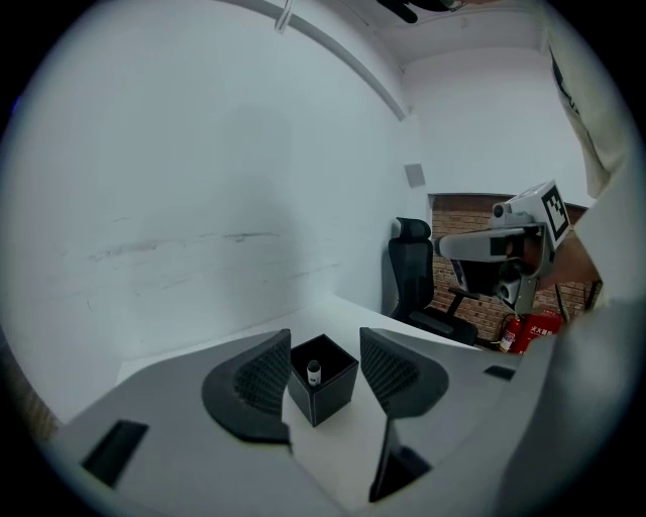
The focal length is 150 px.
(1) For this image, is the camera closer to the surface at (347,336) or not, when compared with the pen holder at pixel (324,389)?
Options: No | Yes
Solution: No
(2) What is the true 3D distance from the pen holder at pixel (324,389) to the surface at (287,246)?
Options: 59 cm | 40 cm
Solution: 40 cm
(3) How far is the surface at (432,177) to the surface at (358,215)?
Options: 453 cm | 214 cm | 101 cm | 48 cm
Solution: 101 cm
